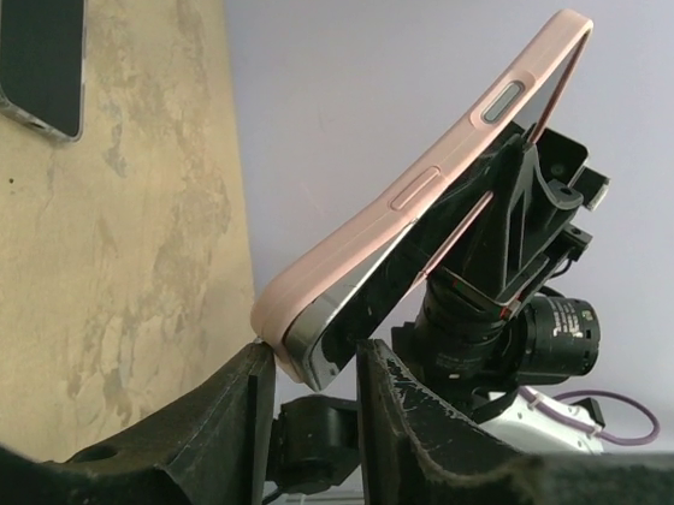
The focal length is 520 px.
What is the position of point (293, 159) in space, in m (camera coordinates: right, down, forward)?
(-0.064, -0.137, 0.764)

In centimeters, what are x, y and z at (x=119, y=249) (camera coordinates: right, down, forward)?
(-16.3, -0.2, 39.0)

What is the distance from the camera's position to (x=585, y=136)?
2.360 ft

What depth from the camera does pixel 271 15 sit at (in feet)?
2.42

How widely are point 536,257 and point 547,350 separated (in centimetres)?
9.2

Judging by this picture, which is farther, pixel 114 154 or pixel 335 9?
pixel 335 9

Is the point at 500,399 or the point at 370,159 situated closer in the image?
the point at 500,399

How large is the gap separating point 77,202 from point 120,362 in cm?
12.0

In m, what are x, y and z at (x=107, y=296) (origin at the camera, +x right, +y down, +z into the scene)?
(-0.163, 0.031, 0.368)

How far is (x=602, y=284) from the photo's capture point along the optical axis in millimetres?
747

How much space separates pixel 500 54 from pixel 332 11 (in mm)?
241

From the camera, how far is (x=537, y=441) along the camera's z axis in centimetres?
43.6

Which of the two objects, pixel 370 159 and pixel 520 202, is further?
pixel 370 159

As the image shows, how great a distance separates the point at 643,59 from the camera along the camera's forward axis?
0.70 metres

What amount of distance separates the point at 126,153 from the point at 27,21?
13.2 centimetres

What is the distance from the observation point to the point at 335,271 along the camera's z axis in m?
0.13

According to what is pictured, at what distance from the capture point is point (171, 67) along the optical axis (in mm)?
512

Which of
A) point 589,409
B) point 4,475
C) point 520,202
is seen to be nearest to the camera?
point 4,475

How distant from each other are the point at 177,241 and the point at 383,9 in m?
0.45

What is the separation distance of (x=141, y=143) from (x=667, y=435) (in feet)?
2.74

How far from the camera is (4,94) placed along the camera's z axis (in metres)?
0.27

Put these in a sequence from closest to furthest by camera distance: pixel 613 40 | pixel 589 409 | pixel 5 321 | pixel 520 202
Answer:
pixel 520 202 → pixel 5 321 → pixel 589 409 → pixel 613 40

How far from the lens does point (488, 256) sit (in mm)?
243
